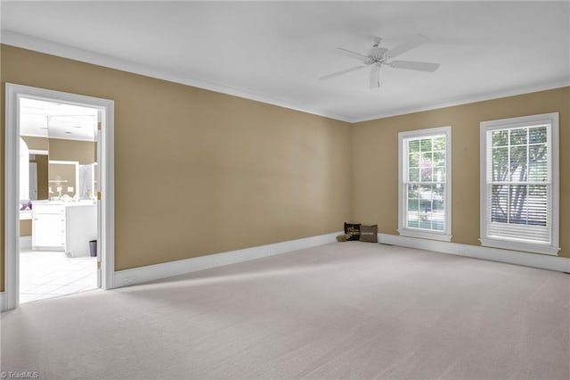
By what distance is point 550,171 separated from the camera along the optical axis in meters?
4.82

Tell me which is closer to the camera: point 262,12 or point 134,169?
point 262,12

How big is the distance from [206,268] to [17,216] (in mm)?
2348

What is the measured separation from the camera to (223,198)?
5008 millimetres

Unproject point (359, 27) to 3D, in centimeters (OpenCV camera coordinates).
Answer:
(73, -159, 311)

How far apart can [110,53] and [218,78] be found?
139cm

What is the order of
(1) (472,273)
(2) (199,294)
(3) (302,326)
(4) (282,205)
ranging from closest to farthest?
(3) (302,326)
(2) (199,294)
(1) (472,273)
(4) (282,205)

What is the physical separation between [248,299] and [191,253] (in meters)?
1.45

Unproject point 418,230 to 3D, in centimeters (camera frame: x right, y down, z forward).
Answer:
(265, 81, 634)

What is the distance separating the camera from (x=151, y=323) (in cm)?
296

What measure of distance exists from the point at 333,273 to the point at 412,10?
3.34 meters

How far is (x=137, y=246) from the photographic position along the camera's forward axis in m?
4.11

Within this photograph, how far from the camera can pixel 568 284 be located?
13.5 feet

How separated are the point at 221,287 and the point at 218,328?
1107mm

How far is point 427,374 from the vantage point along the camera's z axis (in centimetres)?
218

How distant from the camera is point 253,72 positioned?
4.39 metres

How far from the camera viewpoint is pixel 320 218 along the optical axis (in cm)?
672

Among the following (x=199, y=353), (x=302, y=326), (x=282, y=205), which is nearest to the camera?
(x=199, y=353)

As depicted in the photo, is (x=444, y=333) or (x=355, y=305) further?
(x=355, y=305)

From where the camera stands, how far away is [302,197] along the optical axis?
633cm

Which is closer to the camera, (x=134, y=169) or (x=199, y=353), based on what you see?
(x=199, y=353)

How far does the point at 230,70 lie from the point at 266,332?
10.8ft

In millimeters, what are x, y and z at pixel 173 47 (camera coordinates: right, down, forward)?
(-1251, -1590, 3568)
